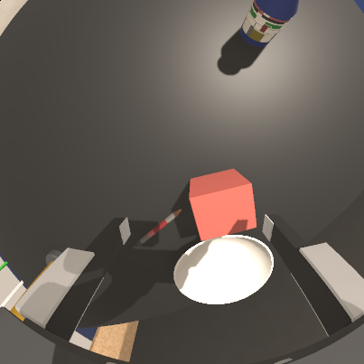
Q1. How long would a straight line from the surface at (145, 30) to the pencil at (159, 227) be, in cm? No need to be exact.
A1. Close to 29 centimetres.

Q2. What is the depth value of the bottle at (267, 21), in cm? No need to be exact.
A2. 11 centimetres.

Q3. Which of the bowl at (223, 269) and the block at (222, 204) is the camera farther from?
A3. The bowl is more distant.

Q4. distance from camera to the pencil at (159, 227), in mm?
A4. It's about 235 millimetres away.

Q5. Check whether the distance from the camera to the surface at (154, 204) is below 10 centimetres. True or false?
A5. False

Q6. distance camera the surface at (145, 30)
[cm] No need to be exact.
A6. Looks like 17 centimetres.

